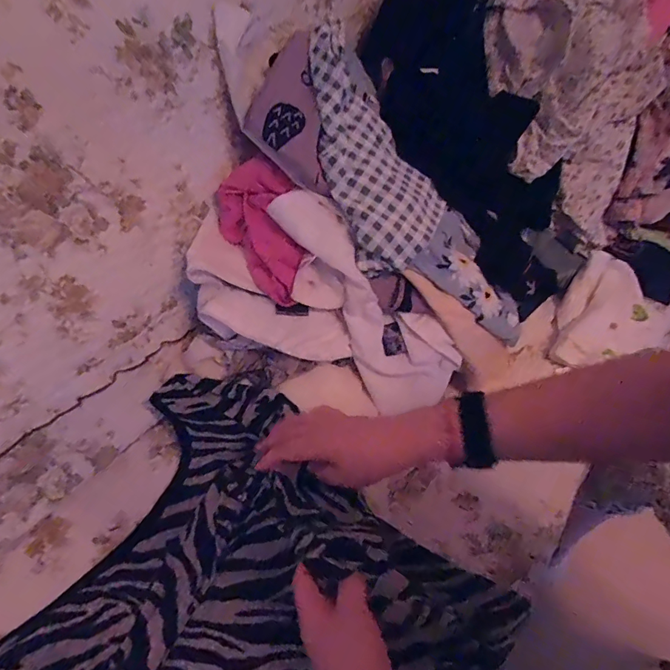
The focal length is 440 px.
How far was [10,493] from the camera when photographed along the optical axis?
494 mm

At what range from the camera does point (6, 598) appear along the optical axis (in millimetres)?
465

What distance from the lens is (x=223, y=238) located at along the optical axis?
0.575 meters

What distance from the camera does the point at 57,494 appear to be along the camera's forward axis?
52.0cm

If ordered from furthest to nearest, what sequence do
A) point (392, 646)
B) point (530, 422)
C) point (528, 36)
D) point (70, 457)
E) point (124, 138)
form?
point (528, 36) > point (70, 457) > point (124, 138) > point (392, 646) > point (530, 422)

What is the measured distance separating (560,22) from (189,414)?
2.500 ft

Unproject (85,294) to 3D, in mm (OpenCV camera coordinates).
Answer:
(-277, -45, 492)

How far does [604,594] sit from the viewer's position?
71.1 centimetres

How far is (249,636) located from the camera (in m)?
0.450

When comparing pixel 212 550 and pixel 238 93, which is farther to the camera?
pixel 238 93

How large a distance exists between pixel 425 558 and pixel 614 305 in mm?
503

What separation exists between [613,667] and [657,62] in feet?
3.040

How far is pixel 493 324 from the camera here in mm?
599

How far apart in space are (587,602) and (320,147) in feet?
2.631

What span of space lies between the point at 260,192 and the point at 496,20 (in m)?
0.475

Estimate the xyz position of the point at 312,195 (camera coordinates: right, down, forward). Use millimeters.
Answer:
(-27, -172, 546)

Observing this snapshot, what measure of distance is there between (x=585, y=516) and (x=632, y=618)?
19.8cm

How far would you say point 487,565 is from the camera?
19.80 inches

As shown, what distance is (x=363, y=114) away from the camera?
0.567 meters

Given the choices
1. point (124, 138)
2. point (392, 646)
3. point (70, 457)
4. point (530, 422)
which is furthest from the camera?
point (70, 457)

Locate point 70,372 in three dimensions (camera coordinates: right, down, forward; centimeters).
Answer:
(-30.1, 4.2, 50.4)

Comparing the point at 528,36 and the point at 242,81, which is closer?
the point at 242,81
